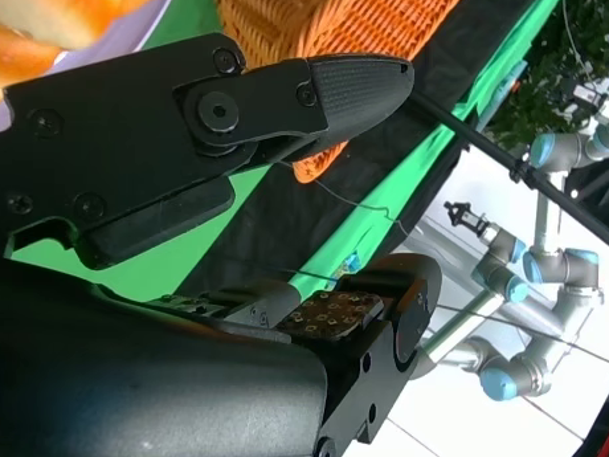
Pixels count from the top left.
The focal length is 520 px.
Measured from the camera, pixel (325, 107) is 4 inches away.
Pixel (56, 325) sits 2 inches from the camera.
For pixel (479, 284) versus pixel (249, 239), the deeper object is pixel (479, 284).
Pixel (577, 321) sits 65 inches from the camera.
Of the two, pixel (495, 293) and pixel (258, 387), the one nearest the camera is pixel (258, 387).
